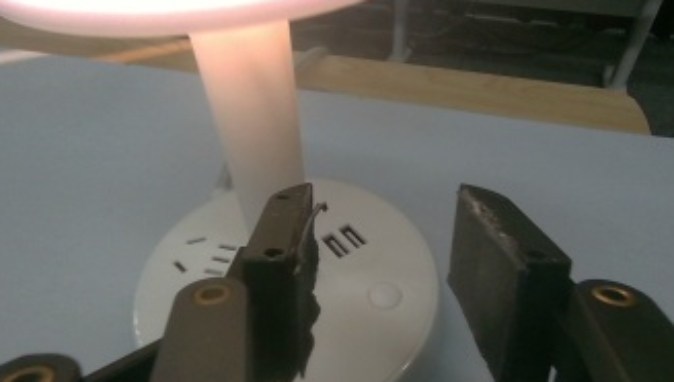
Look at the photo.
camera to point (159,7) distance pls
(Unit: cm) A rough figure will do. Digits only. 6
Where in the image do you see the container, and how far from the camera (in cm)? container not found
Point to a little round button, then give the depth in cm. (385,294), 16 centimetres
